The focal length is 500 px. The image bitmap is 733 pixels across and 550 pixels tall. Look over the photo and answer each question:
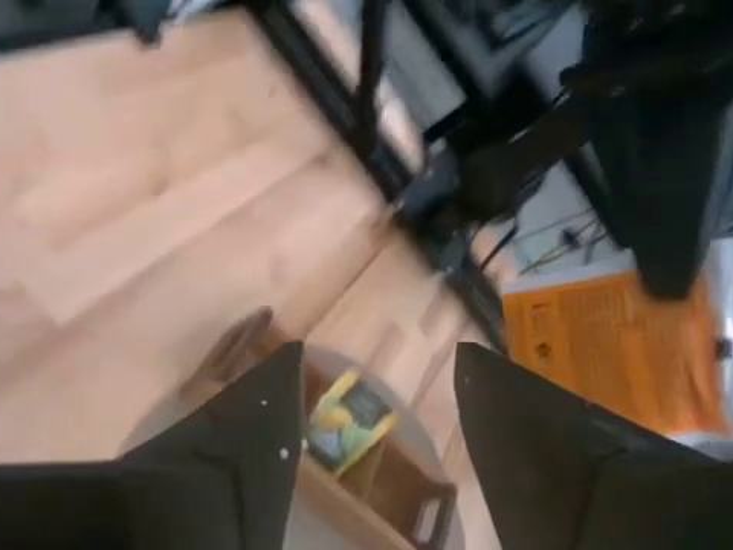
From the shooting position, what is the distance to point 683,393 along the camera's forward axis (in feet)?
0.518

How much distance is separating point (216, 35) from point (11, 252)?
347 millimetres

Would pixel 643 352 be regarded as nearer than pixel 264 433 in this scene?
No

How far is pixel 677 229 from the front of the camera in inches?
6.22

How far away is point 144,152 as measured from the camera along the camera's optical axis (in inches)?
16.80

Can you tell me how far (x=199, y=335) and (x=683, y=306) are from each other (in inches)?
13.25

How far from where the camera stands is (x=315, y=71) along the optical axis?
0.628 meters

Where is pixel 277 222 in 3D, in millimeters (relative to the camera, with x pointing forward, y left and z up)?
(504, 92, 54)

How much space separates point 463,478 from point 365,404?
210 mm

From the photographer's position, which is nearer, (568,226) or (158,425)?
(158,425)

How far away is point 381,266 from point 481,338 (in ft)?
0.638

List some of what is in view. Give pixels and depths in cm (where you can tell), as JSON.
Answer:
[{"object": "yellow-green sachet", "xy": [347, 420], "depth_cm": 41.4}, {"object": "tray", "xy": [381, 482]}]

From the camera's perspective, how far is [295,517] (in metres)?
0.396

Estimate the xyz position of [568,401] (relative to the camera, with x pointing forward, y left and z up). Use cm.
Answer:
(7.8, -3.1, -2.0)

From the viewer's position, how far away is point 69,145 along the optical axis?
0.381 meters

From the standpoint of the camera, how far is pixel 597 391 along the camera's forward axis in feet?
0.574

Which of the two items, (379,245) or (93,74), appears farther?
(379,245)

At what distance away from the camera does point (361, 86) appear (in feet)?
1.930
